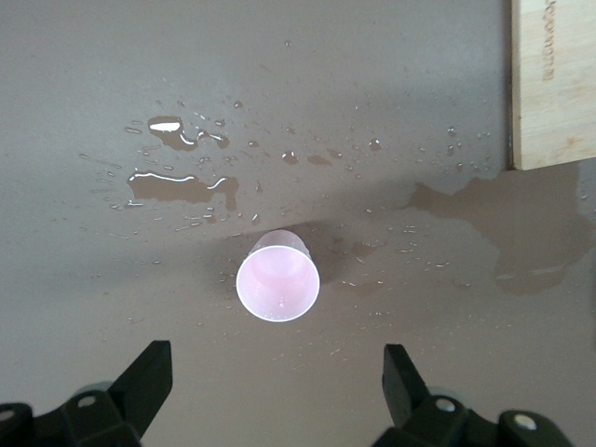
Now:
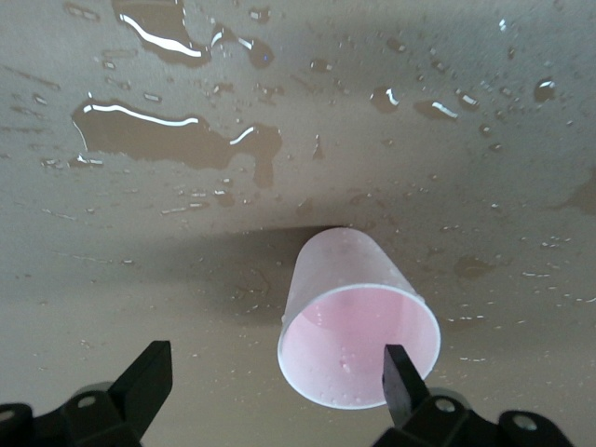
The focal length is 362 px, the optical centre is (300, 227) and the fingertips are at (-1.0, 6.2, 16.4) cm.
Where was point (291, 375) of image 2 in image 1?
[246, 303]
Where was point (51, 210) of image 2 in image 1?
[114, 234]
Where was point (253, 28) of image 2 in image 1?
[217, 129]
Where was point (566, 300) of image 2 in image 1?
[429, 266]
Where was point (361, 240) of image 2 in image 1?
[285, 233]
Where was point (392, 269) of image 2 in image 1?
[296, 244]
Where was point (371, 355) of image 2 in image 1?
[295, 297]
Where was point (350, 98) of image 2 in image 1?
[272, 158]
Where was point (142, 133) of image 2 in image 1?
[164, 186]
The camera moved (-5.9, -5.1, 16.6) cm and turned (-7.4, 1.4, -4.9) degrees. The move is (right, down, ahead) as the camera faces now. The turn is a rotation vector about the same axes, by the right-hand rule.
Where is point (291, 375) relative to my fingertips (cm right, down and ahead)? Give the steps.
Same point in image 1: (246, 303)
Lens distortion: small
Corrected for the turn = (246, 303) rotated by (7.4, -1.4, 4.9) degrees = (234, 250)
Shift in y = 250 - 375 = -125 px
Pixels from centre = 250 - 227 = 23 px
Depth = (focal length · move down - pixels from centre · move ahead) / shift = (362 · (-5.1) - 23 · 16.6) / (-125) = (-1846.2 - 381.8) / (-125) = -2228 / (-125) = 17.8 cm
Right of the camera = (x - centre x) · depth / focal length = (291 - 300) · 17.8 / 362 = -0.4 cm
Down from the camera = (y - centre y) · depth / focal length = (375 - 227) · 17.8 / 362 = 7.3 cm
From the fingertips = (right, down, depth) - fingertips = (-0.4, 7.3, 17.8) - (-1.0, 6.2, 16.4) = (0.6, 1.1, 1.4) cm
If I closed now, would that point be between the fingertips? maybe
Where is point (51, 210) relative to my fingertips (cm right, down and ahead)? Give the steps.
Same point in image 1: (114, 234)
Lens distortion: small
Corrected for the turn = (114, 234) rotated by (7.4, -1.4, 4.9) degrees = (103, 170)
Shift in x = 103 - 51 = 52 px
Pixels from centre = 103 - 300 = -197 px
Depth = (focal length · move right - pixels from centre · move ahead) / shift = (362 · (-5.9) - (-197) · 16.6) / 52 = (-2135.8 - (-3270.2)) / 52 = 1134.4 / 52 = 21.8 cm
Right of the camera ≈ -15.2 cm
Down from the camera ≈ -1.0 cm
From the fingertips = (right, down, depth) - fingertips = (-15.2, -1.0, 21.8) - (-1.0, 6.2, 16.4) = (-14.2, -7.2, 5.4) cm
If I closed now, would that point be between the fingertips? no
